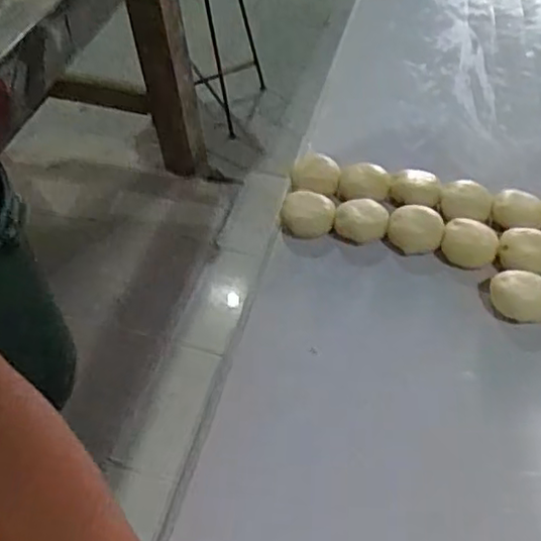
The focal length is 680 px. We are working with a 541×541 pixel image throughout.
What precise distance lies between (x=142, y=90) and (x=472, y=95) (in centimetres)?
131.1

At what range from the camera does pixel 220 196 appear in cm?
197.9

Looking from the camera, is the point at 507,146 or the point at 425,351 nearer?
the point at 425,351

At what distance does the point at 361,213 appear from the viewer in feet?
2.587

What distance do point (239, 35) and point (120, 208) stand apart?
0.885 meters

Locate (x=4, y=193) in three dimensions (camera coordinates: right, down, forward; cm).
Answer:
(-46.1, -13.5, 119.1)

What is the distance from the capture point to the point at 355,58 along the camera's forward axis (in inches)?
42.94

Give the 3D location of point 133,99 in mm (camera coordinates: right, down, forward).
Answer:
(-422, -528, 2074)

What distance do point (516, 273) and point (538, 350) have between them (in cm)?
8.7

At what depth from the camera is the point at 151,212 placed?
76.82 inches

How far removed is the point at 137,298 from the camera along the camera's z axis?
1.758 m

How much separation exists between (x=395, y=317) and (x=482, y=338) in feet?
0.315

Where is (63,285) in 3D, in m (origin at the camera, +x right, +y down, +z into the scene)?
(-0.524, 0.035, 1.751)

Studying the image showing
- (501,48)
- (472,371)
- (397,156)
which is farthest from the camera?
(501,48)

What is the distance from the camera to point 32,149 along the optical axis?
2.127 meters

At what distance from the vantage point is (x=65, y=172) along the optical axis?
208.8 cm

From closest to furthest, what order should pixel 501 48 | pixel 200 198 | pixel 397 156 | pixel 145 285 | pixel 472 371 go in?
pixel 472 371
pixel 397 156
pixel 501 48
pixel 145 285
pixel 200 198

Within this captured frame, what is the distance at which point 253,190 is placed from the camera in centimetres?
200.4

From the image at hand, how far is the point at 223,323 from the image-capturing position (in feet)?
5.577

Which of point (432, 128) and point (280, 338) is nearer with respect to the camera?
point (280, 338)

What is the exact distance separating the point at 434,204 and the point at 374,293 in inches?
5.47

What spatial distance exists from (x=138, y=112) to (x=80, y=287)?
0.695 metres
